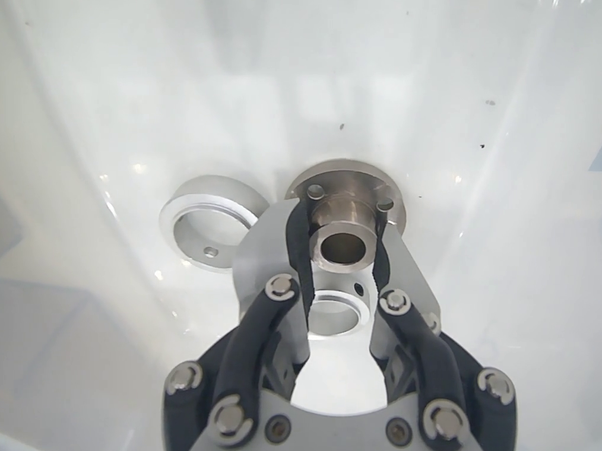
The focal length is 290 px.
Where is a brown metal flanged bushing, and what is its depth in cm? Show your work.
Position in the image: (344, 191)
Opposite edges: (310, 228), (400, 192)
Size in the image = √((400 − 310)² + (228 − 192)²) = 97 px
Real size ≈ 4.1 cm
Distance from the camera = focal length × real size ÷ size in the image = 290 × 4.1 ÷ 97 = 12.3 cm
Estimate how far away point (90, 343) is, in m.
0.175
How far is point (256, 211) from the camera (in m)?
0.123
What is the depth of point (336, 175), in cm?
11.7
